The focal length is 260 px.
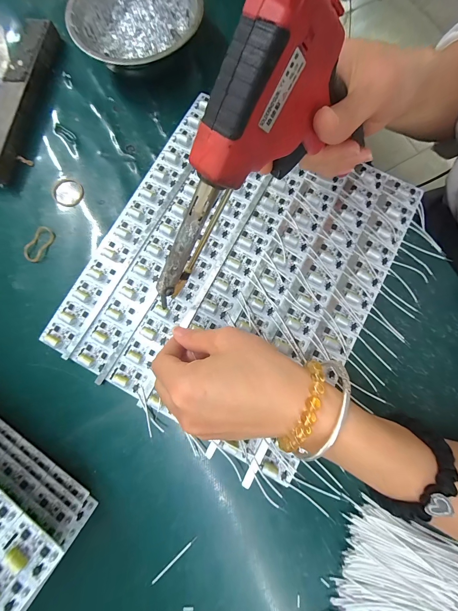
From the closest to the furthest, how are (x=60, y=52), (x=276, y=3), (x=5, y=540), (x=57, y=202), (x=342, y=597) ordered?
(x=276, y=3)
(x=5, y=540)
(x=342, y=597)
(x=57, y=202)
(x=60, y=52)

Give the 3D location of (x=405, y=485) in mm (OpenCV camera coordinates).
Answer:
(101, 103, 150)

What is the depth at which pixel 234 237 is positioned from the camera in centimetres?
24.5

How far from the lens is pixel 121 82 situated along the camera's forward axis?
0.286m

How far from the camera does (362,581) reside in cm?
19.8

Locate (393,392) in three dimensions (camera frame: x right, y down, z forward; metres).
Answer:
(0.138, 0.073, 0.220)

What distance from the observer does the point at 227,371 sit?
15.6 centimetres

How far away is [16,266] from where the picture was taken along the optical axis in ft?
0.821

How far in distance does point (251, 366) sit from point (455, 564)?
224 mm

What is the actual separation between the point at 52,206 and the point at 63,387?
176 mm

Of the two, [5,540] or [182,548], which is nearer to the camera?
[5,540]

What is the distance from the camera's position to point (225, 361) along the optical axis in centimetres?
16.0

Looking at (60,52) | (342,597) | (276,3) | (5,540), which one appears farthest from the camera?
(60,52)

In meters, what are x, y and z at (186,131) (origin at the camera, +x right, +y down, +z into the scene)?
(-0.044, -0.178, 0.269)

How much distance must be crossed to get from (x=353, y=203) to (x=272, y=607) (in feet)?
1.115

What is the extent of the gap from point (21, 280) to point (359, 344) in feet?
1.035

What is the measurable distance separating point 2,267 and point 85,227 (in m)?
0.086

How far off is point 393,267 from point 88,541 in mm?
346

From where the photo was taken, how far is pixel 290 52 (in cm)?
11.4

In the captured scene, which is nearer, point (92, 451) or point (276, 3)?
point (276, 3)

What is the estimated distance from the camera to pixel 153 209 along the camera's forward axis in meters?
0.255

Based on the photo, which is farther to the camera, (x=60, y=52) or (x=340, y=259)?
(x=60, y=52)

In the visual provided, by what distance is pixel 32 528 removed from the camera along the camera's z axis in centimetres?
16.0
